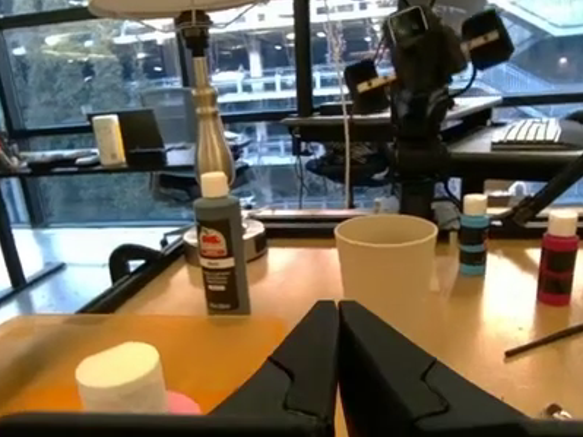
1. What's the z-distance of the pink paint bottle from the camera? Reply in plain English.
The estimated depth of the pink paint bottle from the camera is 48.7 cm.
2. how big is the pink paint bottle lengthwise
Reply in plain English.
The true length of the pink paint bottle, not its pixel size, is 10.3 cm.
